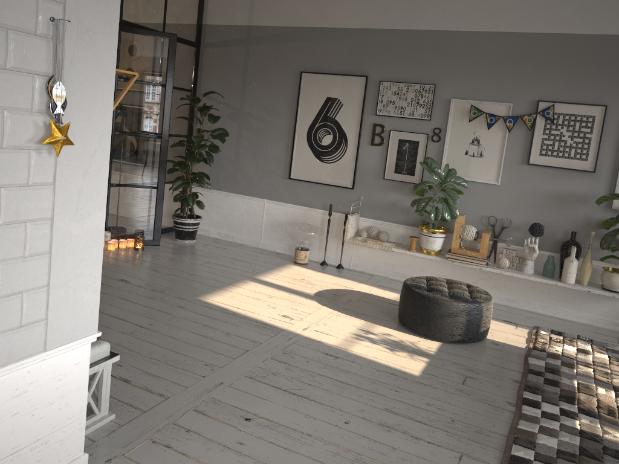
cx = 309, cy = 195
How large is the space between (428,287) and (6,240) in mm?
3269

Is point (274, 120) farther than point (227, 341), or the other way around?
point (274, 120)

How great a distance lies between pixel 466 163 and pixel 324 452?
355cm

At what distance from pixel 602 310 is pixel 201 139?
4.35 meters

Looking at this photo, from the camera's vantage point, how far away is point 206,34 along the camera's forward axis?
6.65m

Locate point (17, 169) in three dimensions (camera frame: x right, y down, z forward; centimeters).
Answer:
(-92, -8, 169)

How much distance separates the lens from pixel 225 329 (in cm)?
382

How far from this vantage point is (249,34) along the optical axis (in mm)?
6382

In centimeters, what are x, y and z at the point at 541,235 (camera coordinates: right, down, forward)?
(216, 38, 496)

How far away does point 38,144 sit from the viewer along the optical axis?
174 centimetres

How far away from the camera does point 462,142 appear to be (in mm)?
5350

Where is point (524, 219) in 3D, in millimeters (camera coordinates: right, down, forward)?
(2073, 233, 5160)

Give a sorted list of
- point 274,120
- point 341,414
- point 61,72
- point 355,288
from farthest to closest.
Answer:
point 274,120
point 355,288
point 341,414
point 61,72

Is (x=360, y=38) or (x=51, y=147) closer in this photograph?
(x=51, y=147)

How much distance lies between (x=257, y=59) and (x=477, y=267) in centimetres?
343

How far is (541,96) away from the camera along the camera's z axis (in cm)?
503

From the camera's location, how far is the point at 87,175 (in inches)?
76.5

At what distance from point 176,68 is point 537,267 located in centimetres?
455

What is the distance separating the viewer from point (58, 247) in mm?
1877

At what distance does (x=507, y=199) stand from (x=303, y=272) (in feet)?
7.11

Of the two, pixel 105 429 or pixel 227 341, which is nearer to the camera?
pixel 105 429

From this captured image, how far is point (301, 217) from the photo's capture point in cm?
622

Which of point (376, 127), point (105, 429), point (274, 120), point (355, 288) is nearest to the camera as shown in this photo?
point (105, 429)
